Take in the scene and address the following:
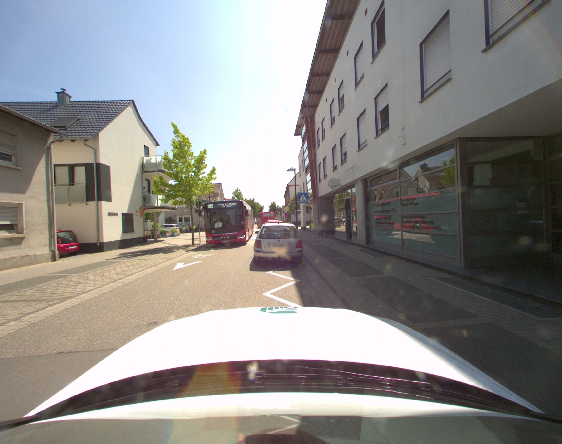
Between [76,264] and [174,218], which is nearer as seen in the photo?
[76,264]

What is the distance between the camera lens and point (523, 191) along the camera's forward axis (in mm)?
5727

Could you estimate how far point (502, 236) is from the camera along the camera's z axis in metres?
5.74

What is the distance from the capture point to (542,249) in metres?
5.76

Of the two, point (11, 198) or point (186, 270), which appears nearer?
point (186, 270)

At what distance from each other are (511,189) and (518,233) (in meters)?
1.08

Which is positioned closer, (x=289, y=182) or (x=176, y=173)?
(x=176, y=173)

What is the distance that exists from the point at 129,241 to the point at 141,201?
357 cm

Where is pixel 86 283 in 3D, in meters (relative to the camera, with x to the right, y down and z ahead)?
(-5.40, 1.68, 6.30)

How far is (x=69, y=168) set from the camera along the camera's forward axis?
1677cm

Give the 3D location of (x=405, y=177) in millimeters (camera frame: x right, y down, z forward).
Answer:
(4242, -1503, 7995)

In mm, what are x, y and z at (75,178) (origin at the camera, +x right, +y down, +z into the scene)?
(-15545, -3249, 16986)

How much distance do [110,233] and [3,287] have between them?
8912 millimetres

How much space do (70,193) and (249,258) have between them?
12514mm

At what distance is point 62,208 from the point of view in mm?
13496

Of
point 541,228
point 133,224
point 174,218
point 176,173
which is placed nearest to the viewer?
point 541,228

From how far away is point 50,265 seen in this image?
9.53 m

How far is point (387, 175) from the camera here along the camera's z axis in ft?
29.2

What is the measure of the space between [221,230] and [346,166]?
8234 millimetres

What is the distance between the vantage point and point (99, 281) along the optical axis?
6.45 metres

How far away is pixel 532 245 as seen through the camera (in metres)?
5.81

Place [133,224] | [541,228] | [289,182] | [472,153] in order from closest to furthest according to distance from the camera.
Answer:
[541,228], [472,153], [133,224], [289,182]

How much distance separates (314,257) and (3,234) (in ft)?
39.6
